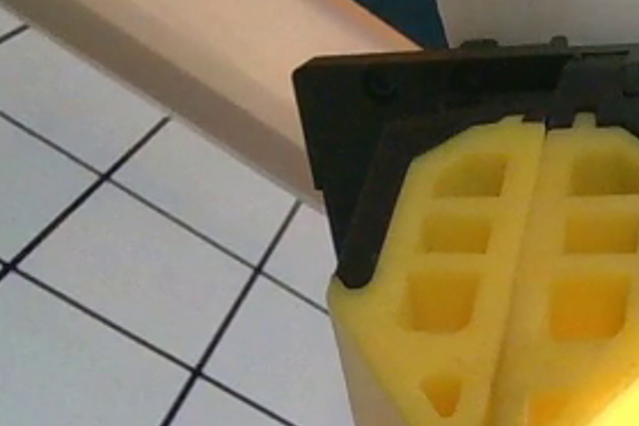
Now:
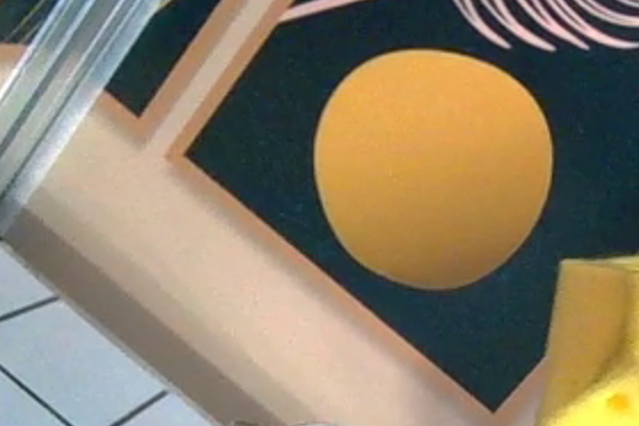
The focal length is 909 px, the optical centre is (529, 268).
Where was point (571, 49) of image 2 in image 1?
out of view
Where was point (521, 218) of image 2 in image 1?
out of view
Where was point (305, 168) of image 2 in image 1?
out of view
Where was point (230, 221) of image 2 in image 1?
out of view
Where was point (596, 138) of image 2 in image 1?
out of view
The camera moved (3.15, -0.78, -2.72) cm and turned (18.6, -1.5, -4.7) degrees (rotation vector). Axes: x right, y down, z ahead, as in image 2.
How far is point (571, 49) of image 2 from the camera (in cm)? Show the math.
Same point in image 1: out of view, so can't triangulate
Estimated depth: about 63.9 cm
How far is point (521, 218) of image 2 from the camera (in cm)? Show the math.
Same point in image 1: out of view, so can't triangulate
Estimated depth: about 66.9 cm
